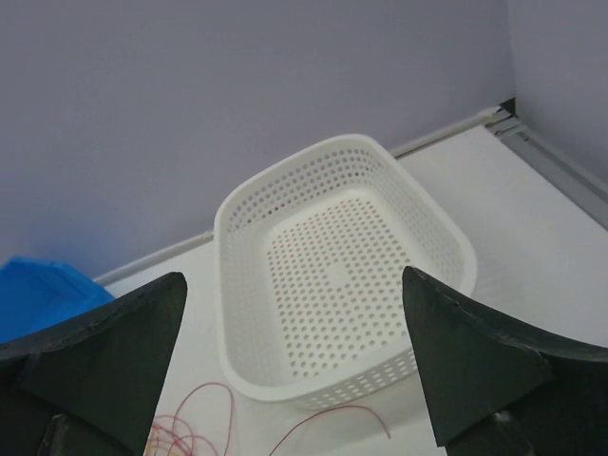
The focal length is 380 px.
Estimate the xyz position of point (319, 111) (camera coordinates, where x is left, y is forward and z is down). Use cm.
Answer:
(-2.1, 57.0, -18.1)

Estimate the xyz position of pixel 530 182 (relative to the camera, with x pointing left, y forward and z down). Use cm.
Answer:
(-26.8, 44.5, -5.7)

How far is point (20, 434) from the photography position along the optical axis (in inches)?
2.56

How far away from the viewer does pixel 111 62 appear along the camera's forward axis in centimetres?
50.2

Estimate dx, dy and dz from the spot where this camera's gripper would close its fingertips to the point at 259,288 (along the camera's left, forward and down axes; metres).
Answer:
(0.054, 0.335, 0.055)

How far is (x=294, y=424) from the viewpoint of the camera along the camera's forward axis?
1.144ft

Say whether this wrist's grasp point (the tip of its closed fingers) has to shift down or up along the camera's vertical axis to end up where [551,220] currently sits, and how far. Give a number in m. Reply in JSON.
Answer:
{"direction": "up", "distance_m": 0.030}

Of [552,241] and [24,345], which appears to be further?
[552,241]

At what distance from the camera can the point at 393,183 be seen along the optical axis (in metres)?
0.445

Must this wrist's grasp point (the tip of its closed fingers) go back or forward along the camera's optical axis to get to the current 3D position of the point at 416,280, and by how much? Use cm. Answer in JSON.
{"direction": "back", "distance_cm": 1.8}

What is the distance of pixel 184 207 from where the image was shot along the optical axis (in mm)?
655

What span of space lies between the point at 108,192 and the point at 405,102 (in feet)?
1.648

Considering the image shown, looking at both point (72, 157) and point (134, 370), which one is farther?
point (72, 157)

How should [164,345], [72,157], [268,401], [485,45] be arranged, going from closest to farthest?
1. [164,345]
2. [268,401]
3. [485,45]
4. [72,157]

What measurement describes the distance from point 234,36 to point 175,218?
32.1cm

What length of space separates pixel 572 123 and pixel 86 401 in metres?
0.555

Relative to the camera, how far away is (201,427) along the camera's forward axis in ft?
1.269

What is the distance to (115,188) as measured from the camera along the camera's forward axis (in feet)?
2.035

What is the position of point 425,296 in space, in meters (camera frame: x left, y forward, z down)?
(-0.038, 0.121, 0.021)

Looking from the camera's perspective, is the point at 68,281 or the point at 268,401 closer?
the point at 268,401

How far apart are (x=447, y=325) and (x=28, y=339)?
102 millimetres

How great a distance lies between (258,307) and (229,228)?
0.406ft

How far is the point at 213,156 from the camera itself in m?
0.600

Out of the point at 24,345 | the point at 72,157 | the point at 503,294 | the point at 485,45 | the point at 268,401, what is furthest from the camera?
the point at 72,157

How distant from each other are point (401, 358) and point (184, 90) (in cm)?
46.1

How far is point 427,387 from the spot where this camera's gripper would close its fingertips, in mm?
61

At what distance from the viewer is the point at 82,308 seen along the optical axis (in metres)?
0.646
